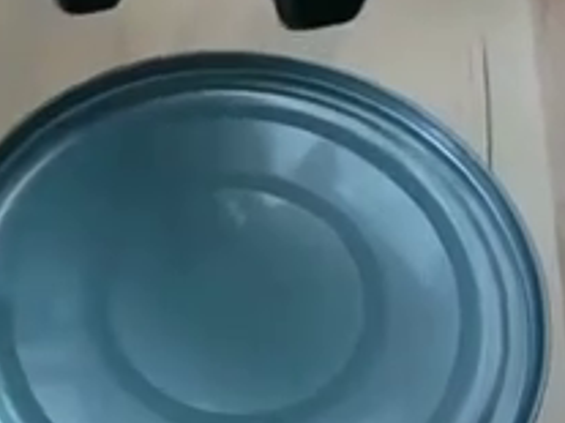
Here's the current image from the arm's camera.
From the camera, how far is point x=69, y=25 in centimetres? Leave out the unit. 16.8
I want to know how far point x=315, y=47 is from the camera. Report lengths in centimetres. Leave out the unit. 16.9
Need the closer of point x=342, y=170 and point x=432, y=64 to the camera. point x=342, y=170
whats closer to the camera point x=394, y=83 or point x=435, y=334 point x=435, y=334
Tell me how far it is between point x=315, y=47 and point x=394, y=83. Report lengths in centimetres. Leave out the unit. 1.6
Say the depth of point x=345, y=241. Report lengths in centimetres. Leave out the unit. 12.6
